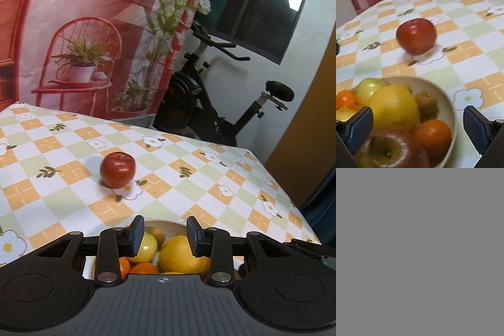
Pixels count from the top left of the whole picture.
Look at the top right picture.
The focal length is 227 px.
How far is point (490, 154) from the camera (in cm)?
7.2
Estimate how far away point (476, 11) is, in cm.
49.9
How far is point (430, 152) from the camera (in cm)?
19.9
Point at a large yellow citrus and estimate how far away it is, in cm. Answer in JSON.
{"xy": [395, 107], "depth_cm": 22.5}
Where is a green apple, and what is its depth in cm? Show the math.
Pixel: (367, 87)
Opposite edges: (356, 100), (379, 78)
Apparent size = √((379 - 356)² + (100 - 78)²) = 32 px
Physical size ≈ 4.1 cm
Depth = focal length · physical size / apparent size = 227 · 4.1 / 32 = 29.1 cm
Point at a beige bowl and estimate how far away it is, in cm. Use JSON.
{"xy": [450, 112], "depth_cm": 23.7}
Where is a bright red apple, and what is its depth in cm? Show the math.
Pixel: (417, 36)
Opposite edges: (400, 45), (434, 26)
Apparent size = √((434 - 400)² + (45 - 26)²) = 39 px
Physical size ≈ 6.7 cm
Depth = focal length · physical size / apparent size = 227 · 6.7 / 39 = 39.0 cm
